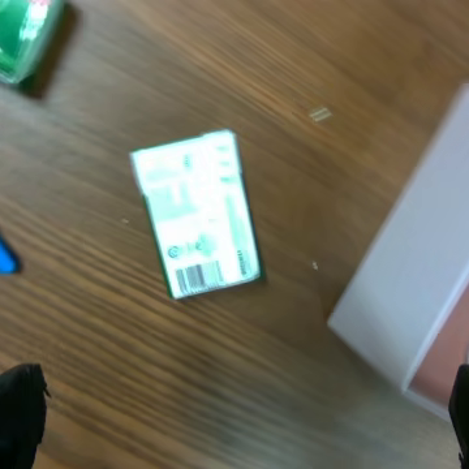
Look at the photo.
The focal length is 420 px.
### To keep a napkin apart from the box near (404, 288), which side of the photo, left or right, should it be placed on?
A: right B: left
B

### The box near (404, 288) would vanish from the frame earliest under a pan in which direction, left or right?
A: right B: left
B

